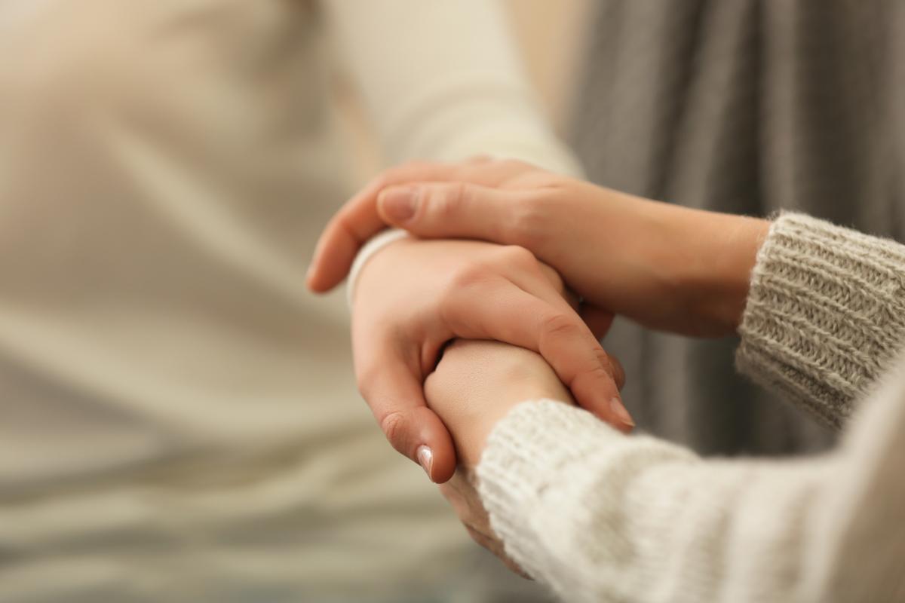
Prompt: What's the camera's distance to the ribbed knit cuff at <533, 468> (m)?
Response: 0.521

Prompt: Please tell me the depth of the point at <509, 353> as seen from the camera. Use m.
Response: 0.609

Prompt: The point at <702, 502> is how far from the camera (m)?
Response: 0.480

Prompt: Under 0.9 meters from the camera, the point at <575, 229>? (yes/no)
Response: yes

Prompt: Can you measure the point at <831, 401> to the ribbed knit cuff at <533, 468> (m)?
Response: 0.196

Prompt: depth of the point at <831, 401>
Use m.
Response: 0.623

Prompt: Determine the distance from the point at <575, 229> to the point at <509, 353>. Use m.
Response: 0.096

